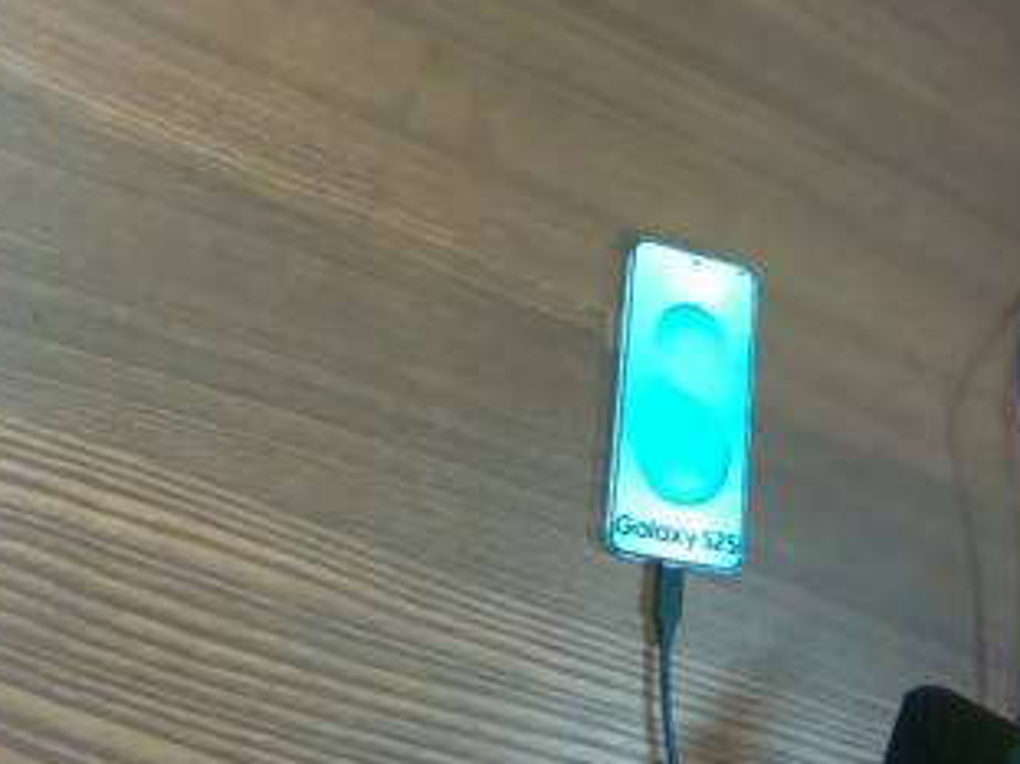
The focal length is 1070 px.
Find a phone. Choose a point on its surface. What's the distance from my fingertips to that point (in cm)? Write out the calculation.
Where the fingertips would meet: at (366, 745), depth ≈ 9.5 cm
Phone: at (690, 296), depth ≈ 49.3 cm
Ahead = object depth - fingertip depth = 49.3 - 9.5 = 39.8 cm
Right of the fingertips ≈ 14.6 cm
Down from the fingertips ≈ -6.7 cm
Distance = √(ahead² + right² + down²) = √(39.8² + 14.6² + (-6.7)²) = 42.9 cm
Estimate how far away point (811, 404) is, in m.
0.516
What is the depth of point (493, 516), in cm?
44.5
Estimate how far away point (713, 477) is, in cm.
47.7
